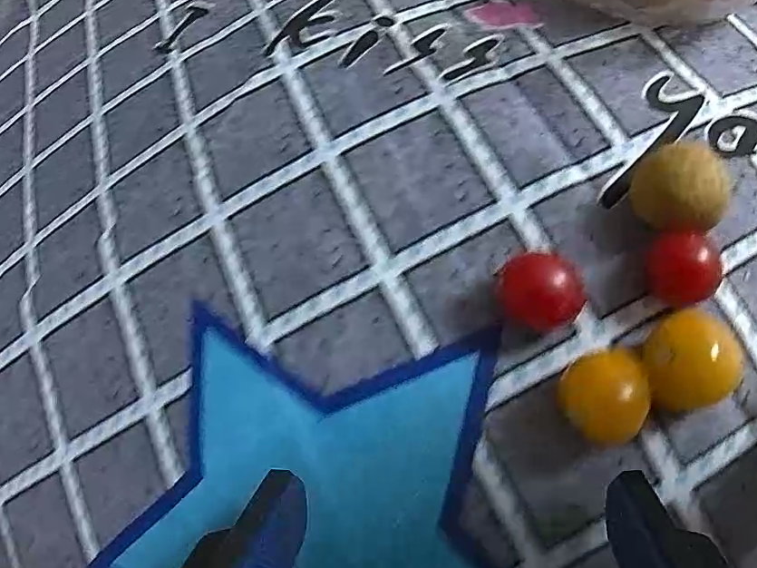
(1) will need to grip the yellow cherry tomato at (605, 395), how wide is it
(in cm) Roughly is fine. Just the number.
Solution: 2
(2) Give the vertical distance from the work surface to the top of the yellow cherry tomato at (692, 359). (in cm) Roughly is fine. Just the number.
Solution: 2
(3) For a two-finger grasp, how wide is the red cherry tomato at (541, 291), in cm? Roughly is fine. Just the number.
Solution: 2
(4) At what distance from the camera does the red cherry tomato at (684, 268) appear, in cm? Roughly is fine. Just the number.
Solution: 13
